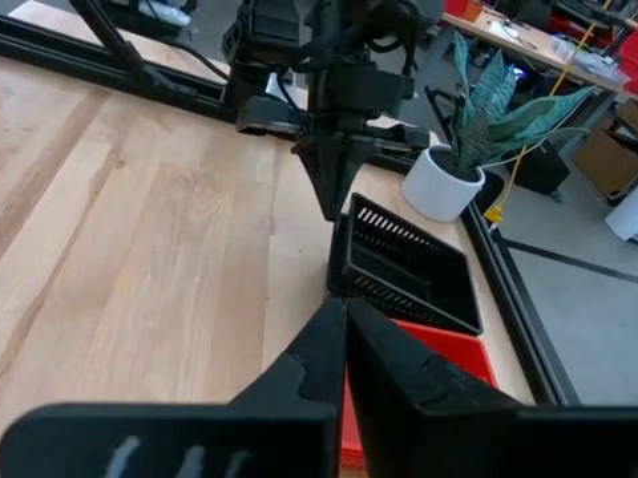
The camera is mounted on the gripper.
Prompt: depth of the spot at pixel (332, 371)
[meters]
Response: About 0.067 m

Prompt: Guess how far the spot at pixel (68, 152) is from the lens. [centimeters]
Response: About 46.2 cm

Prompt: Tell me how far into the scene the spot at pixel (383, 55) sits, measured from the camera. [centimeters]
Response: About 36.3 cm

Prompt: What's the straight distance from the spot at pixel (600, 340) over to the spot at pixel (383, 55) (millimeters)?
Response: About 2195 mm

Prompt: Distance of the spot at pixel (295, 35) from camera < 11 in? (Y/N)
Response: N

